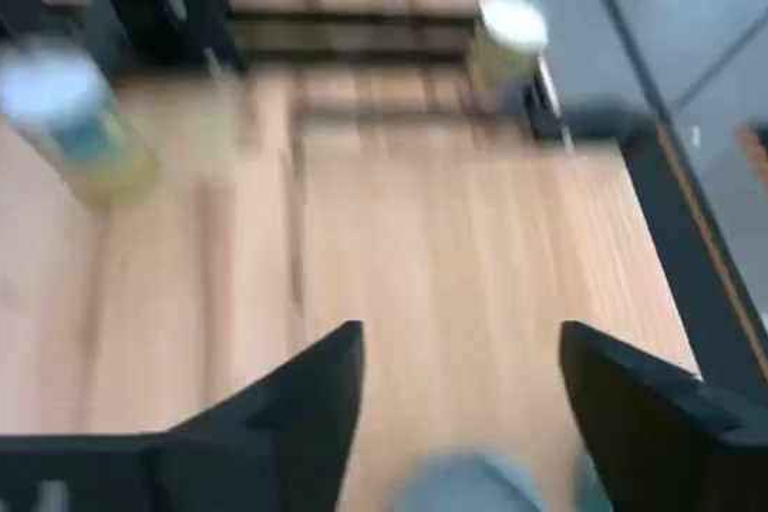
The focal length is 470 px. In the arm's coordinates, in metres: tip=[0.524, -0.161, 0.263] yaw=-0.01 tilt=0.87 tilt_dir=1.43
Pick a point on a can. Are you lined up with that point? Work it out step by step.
Can: pixel (47, 87)
Going straight down, the gripper lands at: (411, 420)
Error right in the image ≈ -0.241 m
Error up in the image ≈ 0.208 m
Image right, in the arm's axes = (cos(yaw), sin(yaw)) = (cos(-0.01), sin(-0.01)) = (1.000, -0.010)
Image up, in the arm's axes = (-sin(yaw), cos(yaw)) = (0.010, 1.000)
Move = error right · image right + error up · image up = -0.241 · (1.000, -0.010) + 0.208 · (0.010, 1.000) = (-0.239, 0.210) m
Goal = tip + move = (0.524, -0.161) + (-0.239, 0.210) = (0.285, 0.049) m
Distance to move = √((-0.239)² + 0.210²) = 0.318 m
Lined up (within 0.02 m)? 0.318 ≥ 0.02, so no
